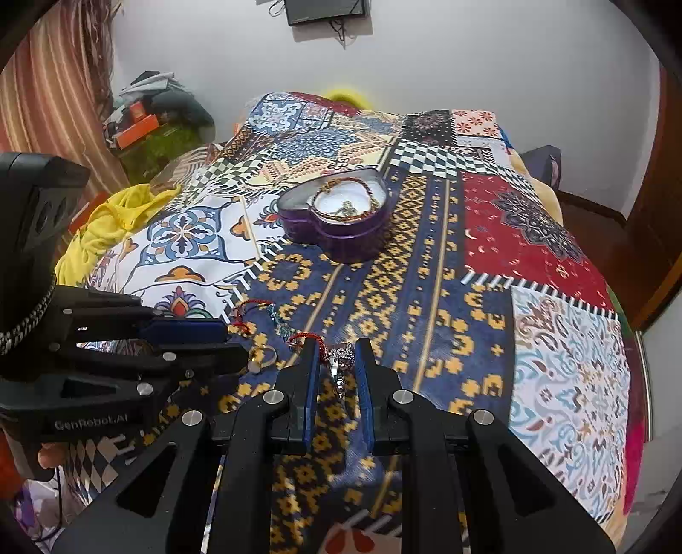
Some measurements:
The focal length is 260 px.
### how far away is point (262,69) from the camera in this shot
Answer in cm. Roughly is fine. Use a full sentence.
From where the picture was taken, point (262,69) is about 110 cm away.

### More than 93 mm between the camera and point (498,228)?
yes

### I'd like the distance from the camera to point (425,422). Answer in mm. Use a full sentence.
From the viewpoint of this photo, point (425,422) is 66 mm away.

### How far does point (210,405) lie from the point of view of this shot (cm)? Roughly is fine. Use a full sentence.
Point (210,405) appears at a camera distance of 13 cm.

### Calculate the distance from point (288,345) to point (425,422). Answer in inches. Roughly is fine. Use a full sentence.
Taking depth into account, point (288,345) and point (425,422) are 4 in apart.

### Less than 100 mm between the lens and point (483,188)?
no

